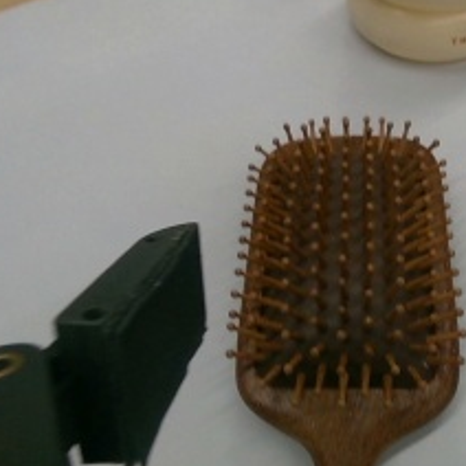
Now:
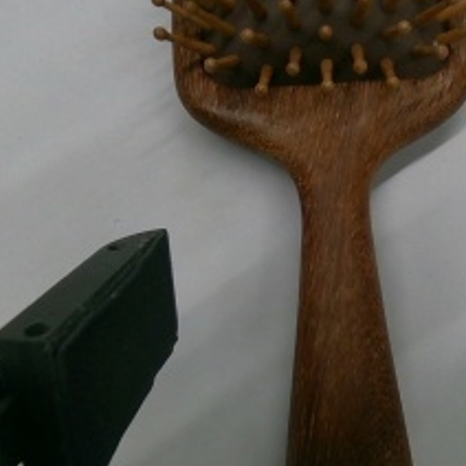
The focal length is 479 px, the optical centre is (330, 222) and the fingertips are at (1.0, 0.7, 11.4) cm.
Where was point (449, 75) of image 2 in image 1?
[434, 385]
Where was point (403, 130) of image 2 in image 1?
[398, 429]
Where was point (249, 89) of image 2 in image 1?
[288, 389]
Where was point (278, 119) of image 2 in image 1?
[306, 415]
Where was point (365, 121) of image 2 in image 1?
[370, 422]
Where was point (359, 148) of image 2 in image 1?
[364, 443]
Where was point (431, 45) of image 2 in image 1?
[423, 344]
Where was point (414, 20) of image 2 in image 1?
[406, 329]
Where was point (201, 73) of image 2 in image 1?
[254, 373]
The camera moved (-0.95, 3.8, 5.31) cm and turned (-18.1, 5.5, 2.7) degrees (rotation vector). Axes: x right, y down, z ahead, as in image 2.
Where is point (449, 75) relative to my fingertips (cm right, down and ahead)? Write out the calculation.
In image 1: (434, 385)
Lens distortion: small
With the camera's turn undone = (434, 385) rotated by (18.1, -5.5, -2.7) degrees = (386, 223)
Disparity in y = 223 - 75 = 148 px
Pixels from centre = 223 - 222 = 1 px
Depth = (focal length * move down - pixels from centre * move ahead) / disparity = (479 * 3.8 - 1 * 5.31) / 148 = (1820.2 - 5.31) / 148 = 1814.89 / 148 = 12.3 cm
Right of the camera = (x - centre x) * depth / focal length = (449 - 330) * 12.3 / 479 = 3.1 cm
Down from the camera = (y - centre y) * depth / focal length = (75 - 222) * 12.3 / 479 = -3.8 cm
From the fingertips = (right, down, depth) - fingertips = (3.1, -3.8, 12.3) - (1.0, 0.7, 11.4) = (2.1, -4.5, 0.9) cm
Is that point where the fingertips would close? no
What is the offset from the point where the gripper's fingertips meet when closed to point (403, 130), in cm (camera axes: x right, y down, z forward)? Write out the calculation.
In image 1: (398, 429)
Lens distortion: small
With the camera's turn undone = (398, 429) rotated by (18.1, -5.5, -2.7) degrees = (353, 263)
Disparity in y = 263 - 130 = 133 px
Pixels from centre = 263 - 222 = 41 px
Depth = (focal length * move down - pixels from centre * move ahead) / disparity = (479 * 3.8 - 41 * 5.31) / 133 = (1820.2 - 217.71) / 133 = 1602.49 / 133 = 12.0 cm
Right of the camera = (x - centre x) * depth / focal length = (403 - 330) * 12.0 / 479 = 1.8 cm
Down from the camera = (y - centre y) * depth / focal length = (130 - 222) * 12.0 / 479 = -2.3 cm
From the fingertips = (right, down, depth) - fingertips = (1.8, -2.3, 12.0) - (1.0, 0.7, 11.4) = (0.8, -3.0, 0.6) cm
Is that point where the fingertips would close? no
